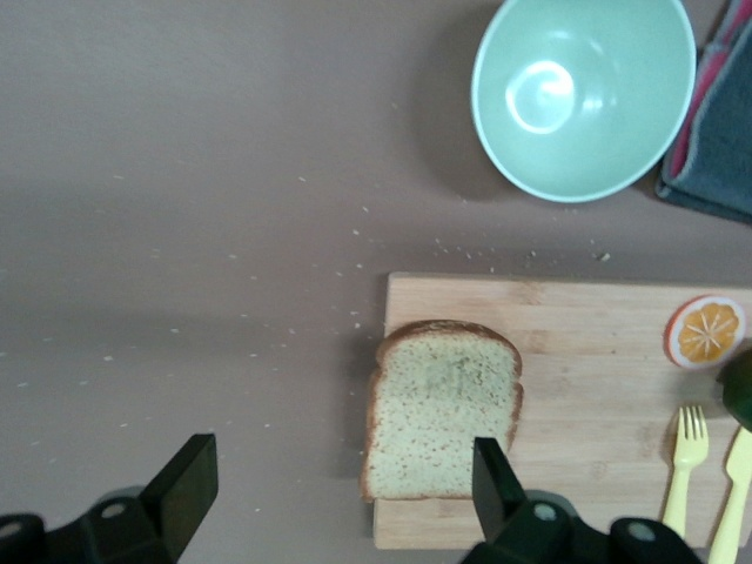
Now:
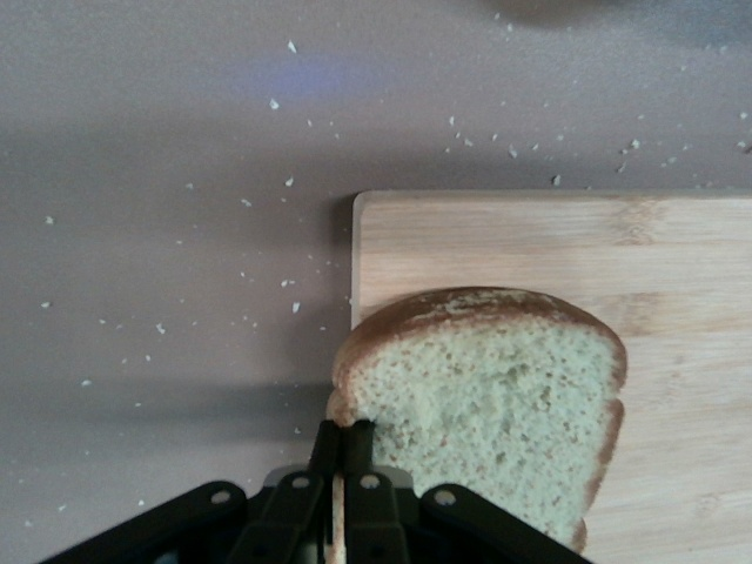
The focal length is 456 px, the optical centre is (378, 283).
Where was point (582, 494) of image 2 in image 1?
[504, 439]
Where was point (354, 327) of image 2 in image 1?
[386, 336]
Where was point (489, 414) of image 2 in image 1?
[450, 383]
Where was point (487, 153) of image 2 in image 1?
[454, 256]
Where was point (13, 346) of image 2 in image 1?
[225, 333]
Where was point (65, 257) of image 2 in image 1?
[256, 294]
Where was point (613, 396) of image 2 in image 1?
[516, 381]
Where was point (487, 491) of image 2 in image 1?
[450, 428]
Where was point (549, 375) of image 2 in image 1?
[480, 364]
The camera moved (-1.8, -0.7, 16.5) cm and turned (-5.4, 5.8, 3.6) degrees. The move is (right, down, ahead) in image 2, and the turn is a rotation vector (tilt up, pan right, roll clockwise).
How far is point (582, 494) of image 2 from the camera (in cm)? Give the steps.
Same point in image 1: (504, 439)
Lens distortion: small
Corrected for the turn = (504, 439) rotated by (5.4, -5.8, -3.6) degrees = (461, 383)
Disparity in x = 461 - 582 = -121 px
Pixels from centre = 461 - 378 = 83 px
Depth = (focal length * move right - pixels from centre * move ahead) / disparity = (456 * (-1.8) - 83 * 16.5) / (-121) = (-820.8 - 1369.5) / (-121) = -2190.3 / (-121) = 18.1 cm
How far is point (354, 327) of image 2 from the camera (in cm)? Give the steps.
Same point in image 1: (386, 336)
Lens distortion: small
Corrected for the turn = (386, 336) rotated by (5.4, -5.8, -3.6) degrees = (342, 294)
Disparity in y = 294 - 327 = -33 px
Pixels from centre = 294 - 283 = 11 px
Depth = (focal length * move down - pixels from centre * move ahead) / disparity = (456 * (-0.7) - 11 * 16.5) / (-33) = (-319.2 - 181.5) / (-33) = -500.7 / (-33) = 15.2 cm
